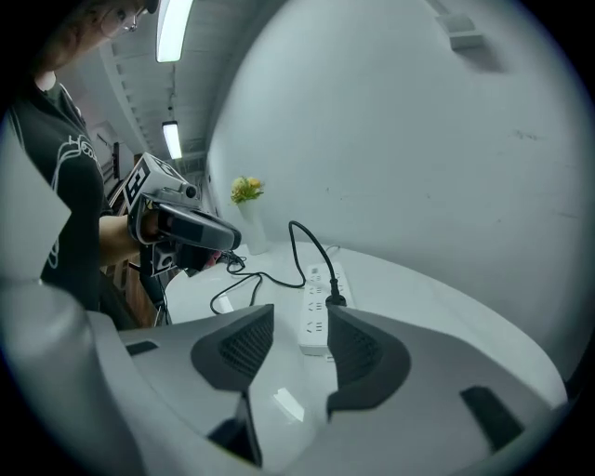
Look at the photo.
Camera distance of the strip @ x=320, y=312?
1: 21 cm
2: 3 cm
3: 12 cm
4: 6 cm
1
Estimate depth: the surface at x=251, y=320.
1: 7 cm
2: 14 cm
1
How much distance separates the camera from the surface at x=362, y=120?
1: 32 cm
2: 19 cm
1
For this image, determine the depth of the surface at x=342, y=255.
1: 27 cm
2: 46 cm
2
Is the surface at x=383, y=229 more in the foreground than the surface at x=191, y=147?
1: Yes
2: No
1
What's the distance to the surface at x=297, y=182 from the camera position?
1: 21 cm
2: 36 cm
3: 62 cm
3
